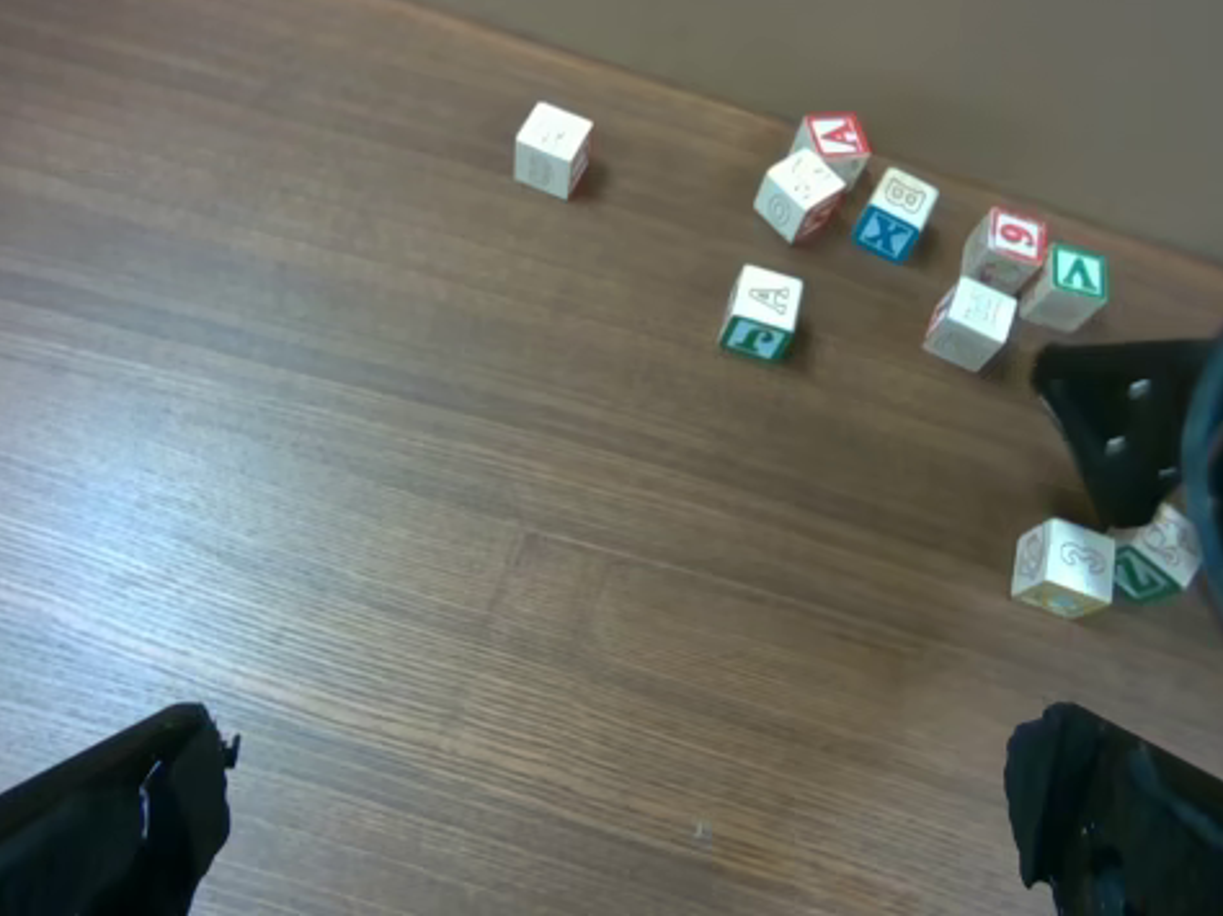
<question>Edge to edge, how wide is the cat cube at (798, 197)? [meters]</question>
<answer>0.040 m</answer>
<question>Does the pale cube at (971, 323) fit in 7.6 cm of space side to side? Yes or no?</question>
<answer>Yes</answer>
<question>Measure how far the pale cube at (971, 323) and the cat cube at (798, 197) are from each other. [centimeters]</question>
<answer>10.6 cm</answer>
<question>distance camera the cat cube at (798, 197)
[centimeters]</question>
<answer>42.3 cm</answer>
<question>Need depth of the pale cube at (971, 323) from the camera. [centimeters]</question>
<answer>40.3 cm</answer>
